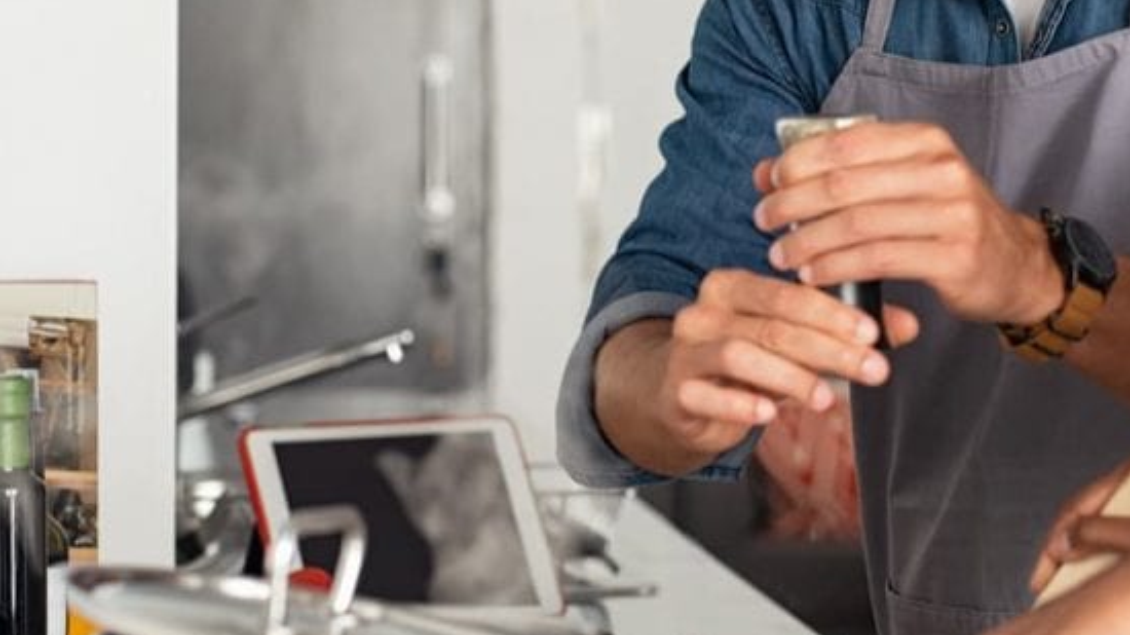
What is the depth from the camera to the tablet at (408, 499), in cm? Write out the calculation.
Edges: (256, 526), (542, 511)
Physical span parallel to the image plane ≈ 16.6 cm
Span in pixels = sqrt((542 - 256)^2 + (526 - 511)^2) = 286 px
Focal length ≈ 2580 px
Distance from the camera = focal length * physical span / span in pixels = 2580 * 16.6 / 286 = 149.7 cm
